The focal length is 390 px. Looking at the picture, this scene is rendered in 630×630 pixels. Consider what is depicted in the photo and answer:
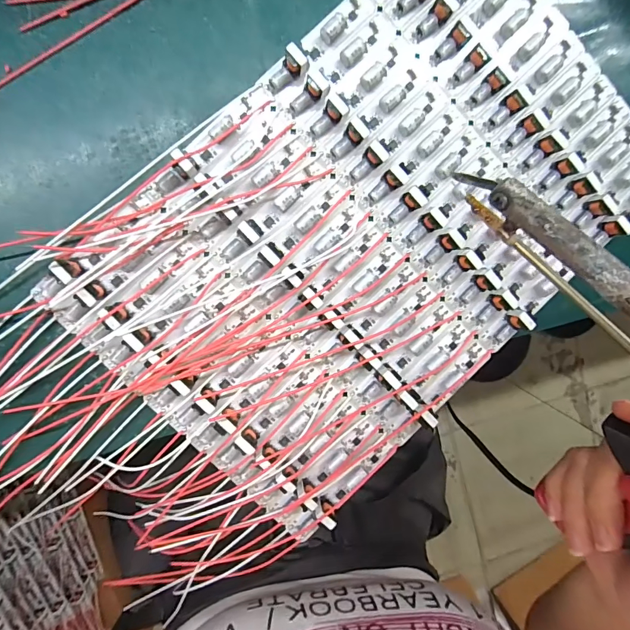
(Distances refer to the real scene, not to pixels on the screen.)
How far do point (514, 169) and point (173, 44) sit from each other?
19.0 centimetres

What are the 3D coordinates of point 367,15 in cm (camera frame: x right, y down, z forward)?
(2.7, -15.5, 19.0)

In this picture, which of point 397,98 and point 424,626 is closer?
point 397,98

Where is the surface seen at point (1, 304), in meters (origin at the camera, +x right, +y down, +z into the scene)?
(-0.154, -0.006, 0.194)

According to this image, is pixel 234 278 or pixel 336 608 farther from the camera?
pixel 336 608

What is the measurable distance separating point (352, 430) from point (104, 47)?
231 millimetres

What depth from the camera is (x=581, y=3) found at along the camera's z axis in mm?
204

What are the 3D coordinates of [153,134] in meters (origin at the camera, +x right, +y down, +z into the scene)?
(-0.080, -0.091, 0.190)

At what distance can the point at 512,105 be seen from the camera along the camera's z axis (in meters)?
0.20

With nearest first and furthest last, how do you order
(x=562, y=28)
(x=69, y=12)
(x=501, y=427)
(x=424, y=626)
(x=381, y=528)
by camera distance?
1. (x=69, y=12)
2. (x=562, y=28)
3. (x=424, y=626)
4. (x=381, y=528)
5. (x=501, y=427)

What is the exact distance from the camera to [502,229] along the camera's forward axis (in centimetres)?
16.9

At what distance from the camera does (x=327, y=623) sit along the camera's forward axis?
23.1 centimetres

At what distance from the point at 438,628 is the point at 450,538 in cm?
94.9

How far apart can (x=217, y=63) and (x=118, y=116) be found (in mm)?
56

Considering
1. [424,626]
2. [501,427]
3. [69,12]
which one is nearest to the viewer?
[69,12]

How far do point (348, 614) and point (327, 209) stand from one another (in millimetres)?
233

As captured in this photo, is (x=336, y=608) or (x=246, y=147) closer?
(x=246, y=147)

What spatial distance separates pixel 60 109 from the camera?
0.18 metres

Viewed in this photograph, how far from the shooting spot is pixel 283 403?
206mm

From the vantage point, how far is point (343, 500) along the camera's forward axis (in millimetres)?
224

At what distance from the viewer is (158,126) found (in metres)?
0.19

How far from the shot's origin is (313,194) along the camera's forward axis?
7.89 inches

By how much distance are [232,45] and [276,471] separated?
0.716 feet
